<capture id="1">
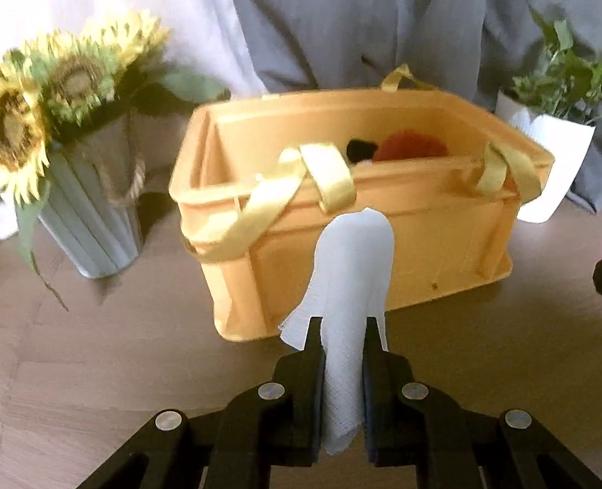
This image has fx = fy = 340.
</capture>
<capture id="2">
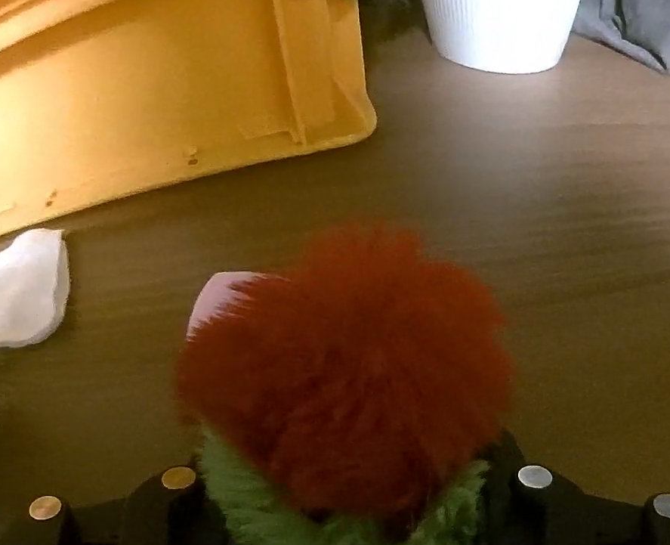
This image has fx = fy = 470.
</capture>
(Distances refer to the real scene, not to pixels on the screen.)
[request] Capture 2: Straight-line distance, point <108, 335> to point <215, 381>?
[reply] 12.6 centimeters.
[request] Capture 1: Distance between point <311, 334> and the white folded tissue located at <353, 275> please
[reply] 2.9 centimeters.
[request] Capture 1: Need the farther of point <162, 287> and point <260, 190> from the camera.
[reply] Point <162, 287>.
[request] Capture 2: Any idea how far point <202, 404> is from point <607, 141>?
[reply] 26.1 centimeters.
